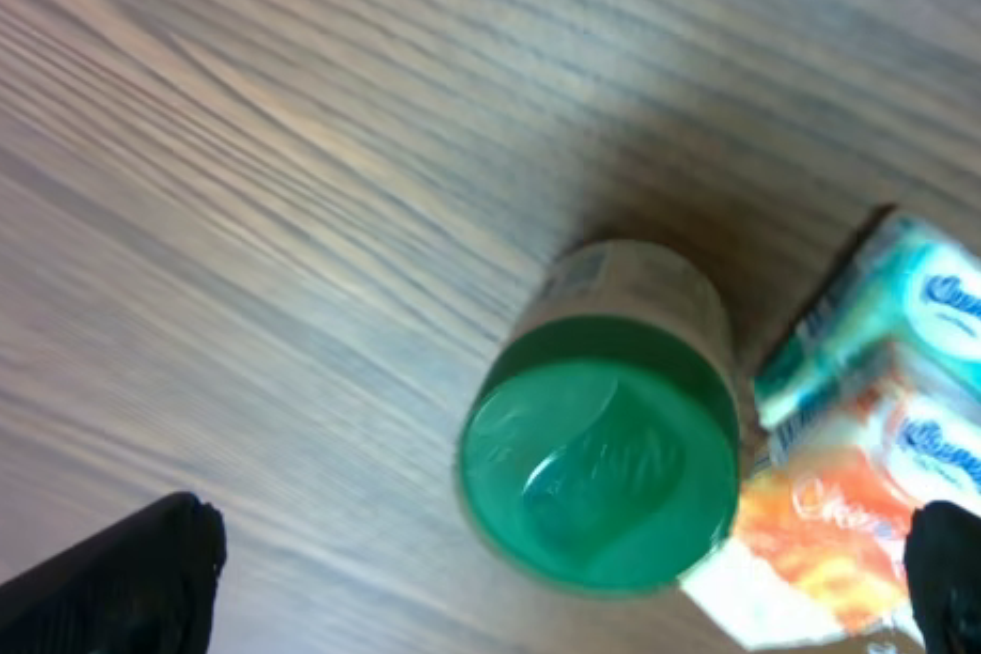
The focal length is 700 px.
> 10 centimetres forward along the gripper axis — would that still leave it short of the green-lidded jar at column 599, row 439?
No.
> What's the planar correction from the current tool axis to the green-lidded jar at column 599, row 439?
Right: 0.5 centimetres, down: 2.4 centimetres.
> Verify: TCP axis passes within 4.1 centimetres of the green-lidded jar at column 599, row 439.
Yes.
